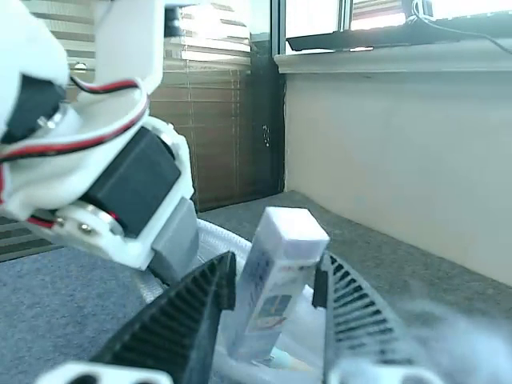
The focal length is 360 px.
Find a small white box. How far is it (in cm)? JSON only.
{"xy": [290, 242], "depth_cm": 11.4}
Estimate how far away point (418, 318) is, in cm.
38.5
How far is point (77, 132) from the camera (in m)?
0.112
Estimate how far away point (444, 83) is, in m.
0.451
